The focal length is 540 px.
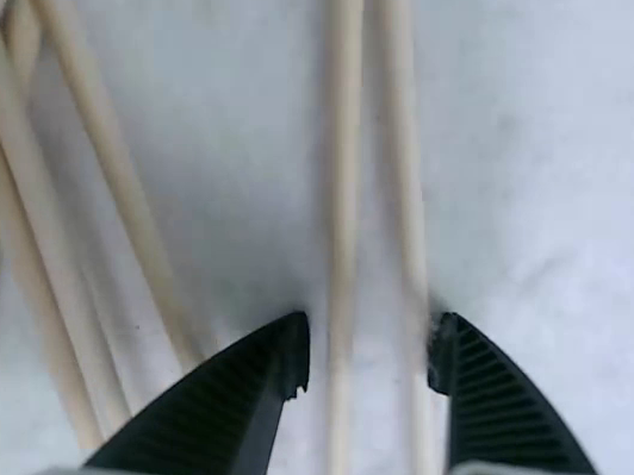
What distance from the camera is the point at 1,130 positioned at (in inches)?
4.37

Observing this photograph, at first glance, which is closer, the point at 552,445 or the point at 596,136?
the point at 552,445

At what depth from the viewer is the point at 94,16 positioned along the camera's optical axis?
108 millimetres

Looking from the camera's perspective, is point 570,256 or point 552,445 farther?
point 570,256

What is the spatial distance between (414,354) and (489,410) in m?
0.049

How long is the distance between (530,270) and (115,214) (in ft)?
0.333

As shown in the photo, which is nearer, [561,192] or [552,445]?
[552,445]

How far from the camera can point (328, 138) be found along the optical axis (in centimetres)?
12.0

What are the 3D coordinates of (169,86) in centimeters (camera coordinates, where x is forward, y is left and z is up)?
(11.4, 3.1, 3.2)

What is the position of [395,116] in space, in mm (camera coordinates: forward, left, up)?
(117, -17, 27)

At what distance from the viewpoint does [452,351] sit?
112 mm

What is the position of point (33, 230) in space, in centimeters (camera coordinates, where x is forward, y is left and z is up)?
(12.0, 6.2, 0.2)

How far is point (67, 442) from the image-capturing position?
5.71 inches

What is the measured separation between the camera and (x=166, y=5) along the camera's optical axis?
10.8cm

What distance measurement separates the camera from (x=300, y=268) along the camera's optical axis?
0.429ft

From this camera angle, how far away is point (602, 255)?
13.4cm

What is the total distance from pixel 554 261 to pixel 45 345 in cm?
12.6

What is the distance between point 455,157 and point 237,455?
0.078 metres

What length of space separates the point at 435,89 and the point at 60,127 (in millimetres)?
81

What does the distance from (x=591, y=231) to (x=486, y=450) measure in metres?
0.072

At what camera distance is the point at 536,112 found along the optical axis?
120 millimetres
